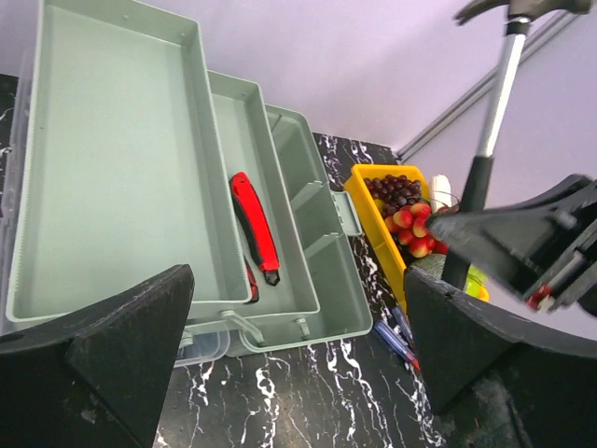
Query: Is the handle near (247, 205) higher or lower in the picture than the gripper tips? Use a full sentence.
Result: The handle near (247, 205) is higher in the picture.
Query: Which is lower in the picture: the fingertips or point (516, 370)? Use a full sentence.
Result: In the picture, point (516, 370) appears lower than the fingertips.
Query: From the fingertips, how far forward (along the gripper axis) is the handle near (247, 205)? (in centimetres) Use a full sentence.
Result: To be level with the handle near (247, 205), the gripper must still advance 25.1 cm.
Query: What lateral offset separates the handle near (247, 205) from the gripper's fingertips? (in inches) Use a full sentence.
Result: The left/right displacement of the handle near (247, 205) relative to the tool tip is 2.7 in to the left.
